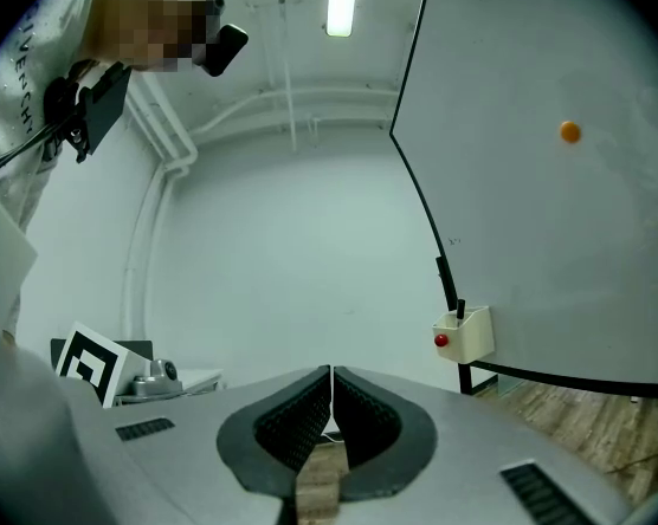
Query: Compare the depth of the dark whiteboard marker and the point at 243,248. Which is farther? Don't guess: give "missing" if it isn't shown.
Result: point at 243,248
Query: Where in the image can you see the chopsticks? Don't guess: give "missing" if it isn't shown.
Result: missing
